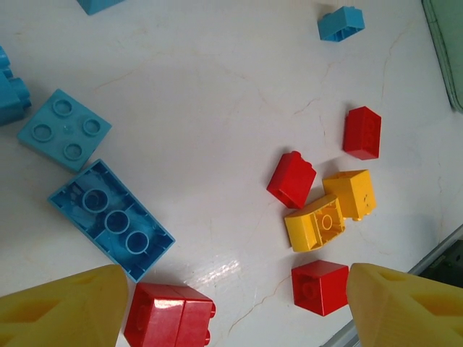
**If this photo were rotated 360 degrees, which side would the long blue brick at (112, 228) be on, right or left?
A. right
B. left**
B.

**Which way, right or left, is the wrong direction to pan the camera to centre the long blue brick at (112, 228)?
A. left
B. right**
B.

